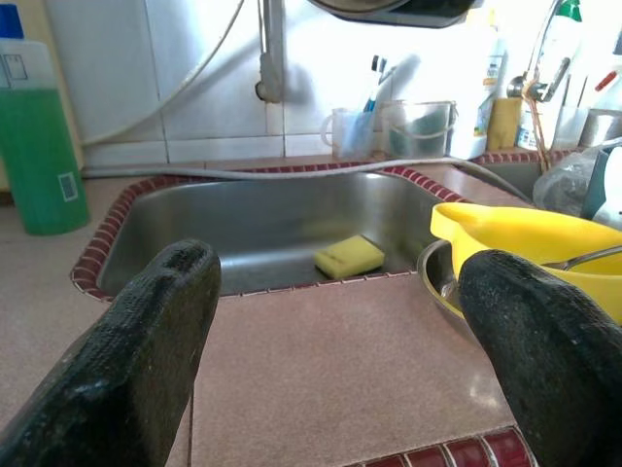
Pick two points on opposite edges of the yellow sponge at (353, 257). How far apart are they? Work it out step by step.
Physical size ~ 10.4 cm
Opposite edges: (319, 270), (378, 248)
Size in pixels = sqrt((378 - 319)**2 + (270 - 248)**2) = 63 px
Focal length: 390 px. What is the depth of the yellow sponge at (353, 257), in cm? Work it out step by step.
Depth = focal length * physical size / size in pixels = 390 * 10.4 / 63 = 64.4 cm
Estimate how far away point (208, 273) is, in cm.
9.3
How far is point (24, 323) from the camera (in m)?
0.259
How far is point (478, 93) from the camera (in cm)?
62.2
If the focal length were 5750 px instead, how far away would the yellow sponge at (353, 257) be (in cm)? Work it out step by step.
Depth = focal length * physical size / size in pixels = 5750 * 10.4 / 63 = 949.2 cm
